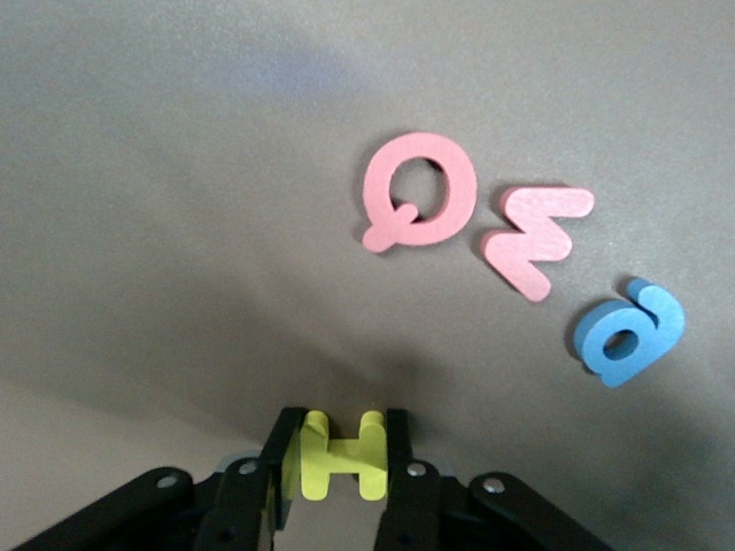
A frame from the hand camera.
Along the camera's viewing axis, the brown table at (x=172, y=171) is 0.132 metres out.
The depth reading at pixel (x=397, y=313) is 0.144 metres.
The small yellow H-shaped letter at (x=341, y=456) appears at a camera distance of 0.149 metres.
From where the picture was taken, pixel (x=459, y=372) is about 0.150 metres away.
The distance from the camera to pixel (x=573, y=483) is 0.162 metres.
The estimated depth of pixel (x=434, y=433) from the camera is 0.156 metres.
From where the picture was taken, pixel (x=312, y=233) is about 0.137 metres away.
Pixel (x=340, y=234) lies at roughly 0.137 metres from the camera.
